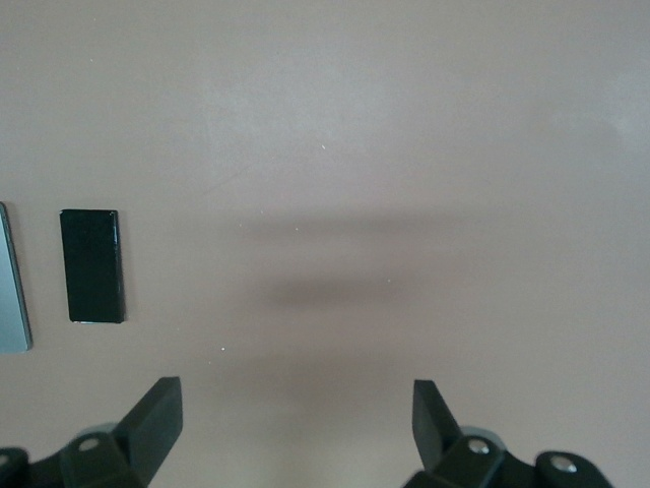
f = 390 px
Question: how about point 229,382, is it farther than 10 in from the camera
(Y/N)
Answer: Y

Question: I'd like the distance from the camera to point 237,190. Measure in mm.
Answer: ~522 mm

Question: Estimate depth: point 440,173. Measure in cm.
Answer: ~52.5 cm

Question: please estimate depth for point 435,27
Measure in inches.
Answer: ~19.2 in

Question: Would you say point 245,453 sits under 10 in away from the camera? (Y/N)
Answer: N

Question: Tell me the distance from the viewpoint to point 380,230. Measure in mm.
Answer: ~538 mm

